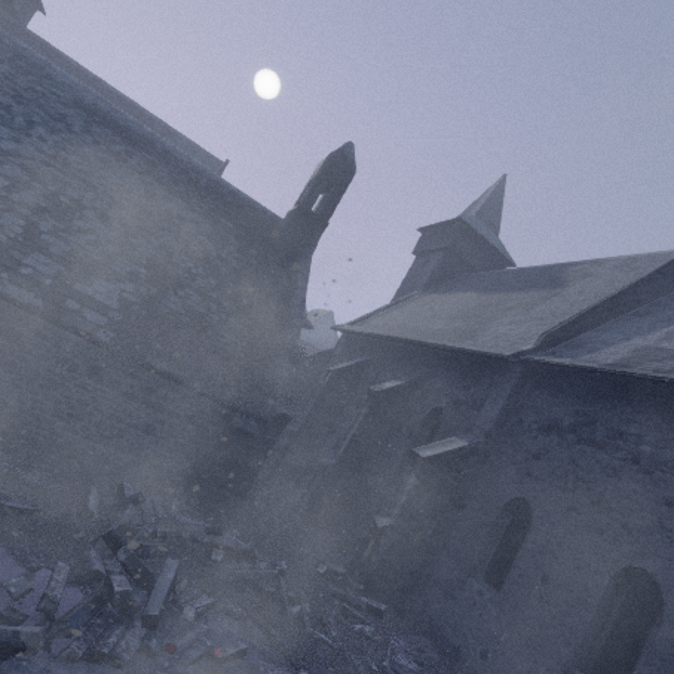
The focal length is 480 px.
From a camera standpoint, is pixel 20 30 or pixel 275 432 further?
pixel 20 30

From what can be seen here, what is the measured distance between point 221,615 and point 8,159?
11.7 metres

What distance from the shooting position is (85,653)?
19.2 feet

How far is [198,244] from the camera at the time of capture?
14.6 m

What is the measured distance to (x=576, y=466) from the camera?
9.24m

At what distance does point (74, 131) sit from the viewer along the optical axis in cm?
1450

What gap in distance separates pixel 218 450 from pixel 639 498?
884 centimetres

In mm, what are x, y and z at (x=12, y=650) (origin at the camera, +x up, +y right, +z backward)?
(-3473, -3560, -5315)

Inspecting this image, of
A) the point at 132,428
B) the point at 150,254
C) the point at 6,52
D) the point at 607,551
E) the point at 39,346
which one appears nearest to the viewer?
the point at 607,551

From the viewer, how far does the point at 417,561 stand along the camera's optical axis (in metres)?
11.1

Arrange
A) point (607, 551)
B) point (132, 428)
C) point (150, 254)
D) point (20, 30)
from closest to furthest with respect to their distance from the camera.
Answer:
point (607, 551) → point (132, 428) → point (150, 254) → point (20, 30)

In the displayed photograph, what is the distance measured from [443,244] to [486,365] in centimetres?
1386

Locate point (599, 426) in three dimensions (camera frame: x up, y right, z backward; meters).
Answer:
(-1.83, 5.34, -9.28)

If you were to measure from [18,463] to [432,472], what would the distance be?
28.3ft

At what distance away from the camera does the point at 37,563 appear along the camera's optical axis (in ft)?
22.4

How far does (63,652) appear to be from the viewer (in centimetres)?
557

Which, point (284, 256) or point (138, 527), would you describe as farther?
point (284, 256)

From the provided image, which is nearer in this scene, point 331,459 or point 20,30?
point 331,459

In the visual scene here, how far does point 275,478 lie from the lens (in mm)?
17798

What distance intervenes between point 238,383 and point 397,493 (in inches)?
187

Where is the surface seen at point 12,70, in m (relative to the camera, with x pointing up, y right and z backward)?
(7.67, -9.33, -14.67)

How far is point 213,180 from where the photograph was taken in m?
17.3

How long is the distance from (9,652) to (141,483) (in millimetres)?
5815
